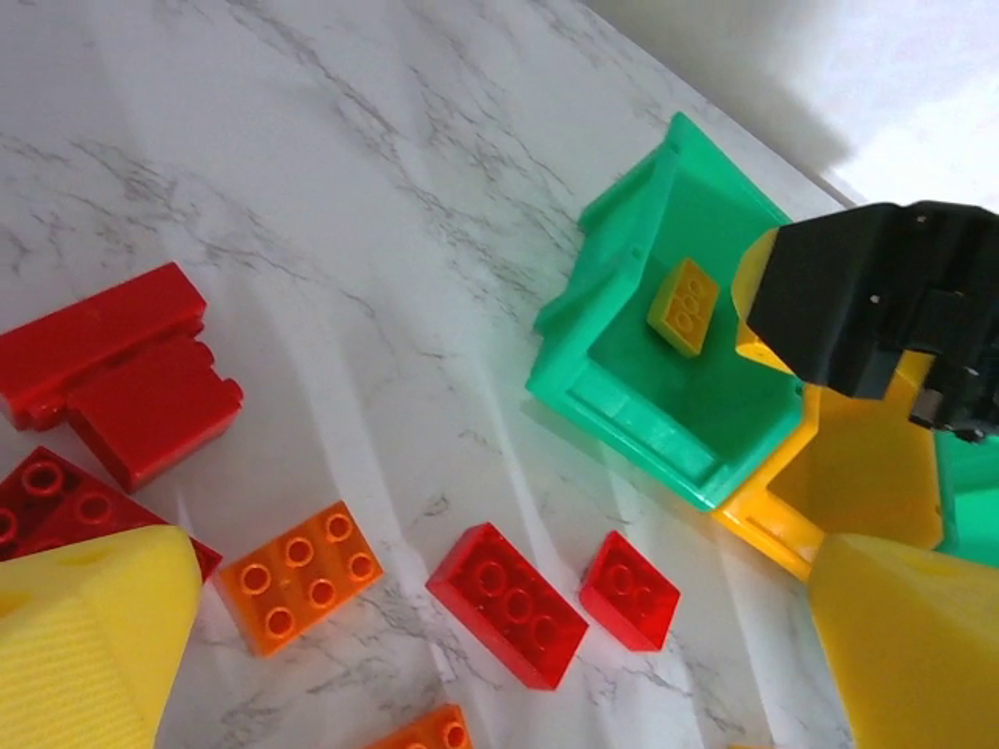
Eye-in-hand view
The real width of the orange brick at (286, 585) is roughly 3.1 centimeters.
Looking at the orange brick at (286, 585) and the yellow lego at (681, 311), what sits nearer the lens is the orange brick.
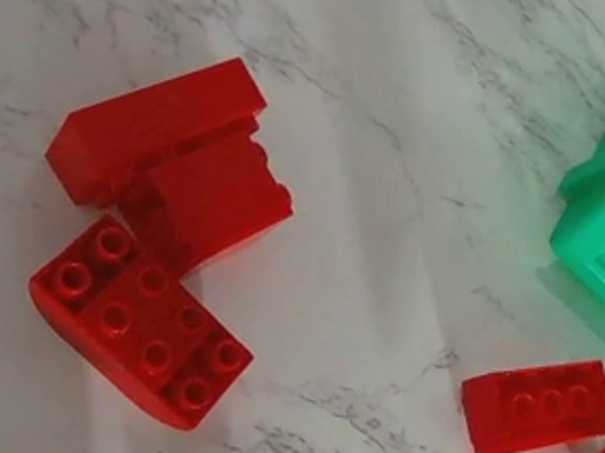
The real width of the red studded block at (108, 300) is roughly 3.4 centimeters.
